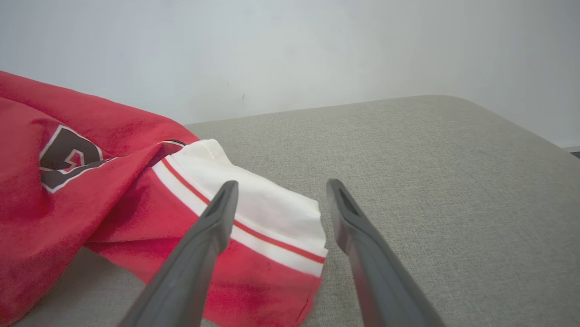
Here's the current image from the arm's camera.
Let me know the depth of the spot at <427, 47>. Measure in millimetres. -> That's 514 mm.
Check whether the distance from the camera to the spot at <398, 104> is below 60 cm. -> yes
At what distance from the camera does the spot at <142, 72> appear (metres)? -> Somewhere near 0.545 m.
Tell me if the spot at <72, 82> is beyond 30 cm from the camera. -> yes
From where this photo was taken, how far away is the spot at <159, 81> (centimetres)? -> Depth: 55.7 cm.
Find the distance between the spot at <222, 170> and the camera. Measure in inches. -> 6.7 in from the camera.
